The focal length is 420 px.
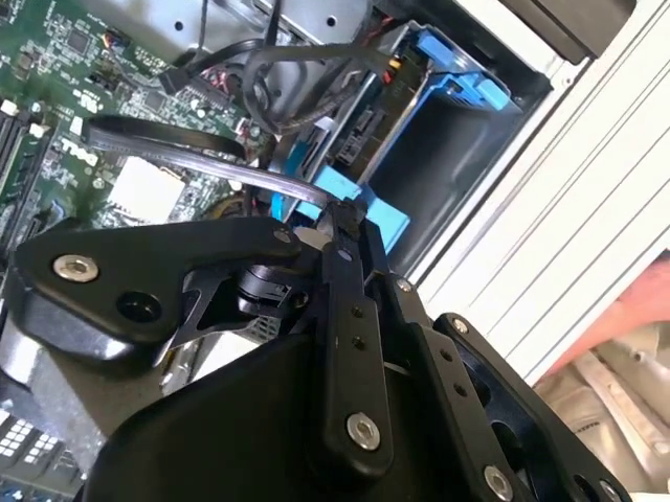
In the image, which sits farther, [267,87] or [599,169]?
[599,169]

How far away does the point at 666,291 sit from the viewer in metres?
0.550

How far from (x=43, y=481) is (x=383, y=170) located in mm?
338

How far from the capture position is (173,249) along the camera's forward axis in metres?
0.085

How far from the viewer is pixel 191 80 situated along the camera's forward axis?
28.6 cm

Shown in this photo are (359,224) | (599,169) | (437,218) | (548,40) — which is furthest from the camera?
(599,169)

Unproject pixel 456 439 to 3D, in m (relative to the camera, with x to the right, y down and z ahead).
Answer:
(0.021, 0.032, 0.069)

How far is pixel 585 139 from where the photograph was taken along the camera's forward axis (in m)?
0.361

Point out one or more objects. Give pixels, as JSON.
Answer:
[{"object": "flat dark disk wire", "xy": [179, 141]}]

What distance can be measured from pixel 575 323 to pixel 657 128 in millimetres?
203

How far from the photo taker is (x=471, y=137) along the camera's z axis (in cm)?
23.6

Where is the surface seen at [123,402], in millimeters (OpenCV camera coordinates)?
(-32, 23, 63)

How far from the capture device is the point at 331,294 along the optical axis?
0.096m

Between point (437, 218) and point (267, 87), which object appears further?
point (267, 87)

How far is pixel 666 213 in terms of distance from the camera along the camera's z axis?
0.396 meters

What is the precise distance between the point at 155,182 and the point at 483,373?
0.948 feet

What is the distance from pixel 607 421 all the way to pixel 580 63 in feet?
2.027

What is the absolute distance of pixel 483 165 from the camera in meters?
0.209
